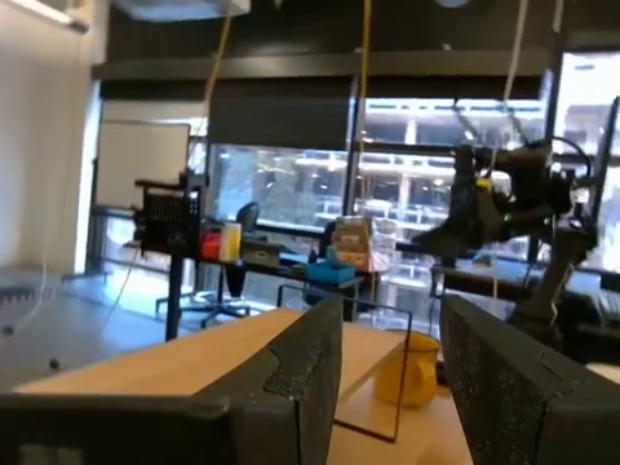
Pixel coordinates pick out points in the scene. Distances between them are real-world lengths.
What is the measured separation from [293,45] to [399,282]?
204.5 centimetres

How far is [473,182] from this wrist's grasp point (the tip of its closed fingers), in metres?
0.549

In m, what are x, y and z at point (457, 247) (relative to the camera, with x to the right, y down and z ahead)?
(0.215, 0.022, 0.588)

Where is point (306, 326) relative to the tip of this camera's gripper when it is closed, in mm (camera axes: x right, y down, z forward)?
(-22, -1, -24)

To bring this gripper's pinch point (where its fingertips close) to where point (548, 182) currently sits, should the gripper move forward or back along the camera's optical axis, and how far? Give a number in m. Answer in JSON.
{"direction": "forward", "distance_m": 0.445}

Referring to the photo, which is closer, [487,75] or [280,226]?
[487,75]

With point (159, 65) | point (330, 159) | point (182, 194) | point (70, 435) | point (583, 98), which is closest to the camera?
point (70, 435)

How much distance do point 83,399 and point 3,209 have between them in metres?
4.554

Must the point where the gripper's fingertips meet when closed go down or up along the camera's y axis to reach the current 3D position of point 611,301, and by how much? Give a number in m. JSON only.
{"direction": "down", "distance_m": 0.179}

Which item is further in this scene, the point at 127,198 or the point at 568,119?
the point at 127,198

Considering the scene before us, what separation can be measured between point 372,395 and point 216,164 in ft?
11.061

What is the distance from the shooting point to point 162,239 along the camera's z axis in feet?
8.215

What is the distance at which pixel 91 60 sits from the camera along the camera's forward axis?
4.150m

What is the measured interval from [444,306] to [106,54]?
15.543 feet

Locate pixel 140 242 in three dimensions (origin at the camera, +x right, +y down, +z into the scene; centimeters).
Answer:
(-99.1, 5.8, 256.7)

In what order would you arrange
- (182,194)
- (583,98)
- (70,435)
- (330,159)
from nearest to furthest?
(70,435), (182,194), (583,98), (330,159)

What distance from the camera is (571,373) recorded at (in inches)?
2.38

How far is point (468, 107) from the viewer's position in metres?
2.941

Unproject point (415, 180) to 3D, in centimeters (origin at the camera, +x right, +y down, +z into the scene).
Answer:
(81.3, -40.1, 315.4)

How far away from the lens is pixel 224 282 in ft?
10.425

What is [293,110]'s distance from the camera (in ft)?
11.326

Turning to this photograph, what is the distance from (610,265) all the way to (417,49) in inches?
79.84

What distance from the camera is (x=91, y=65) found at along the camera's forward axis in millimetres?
4156

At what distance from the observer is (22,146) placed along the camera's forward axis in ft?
12.612

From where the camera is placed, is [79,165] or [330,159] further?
[79,165]

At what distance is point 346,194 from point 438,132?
848 mm

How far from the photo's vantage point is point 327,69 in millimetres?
3265
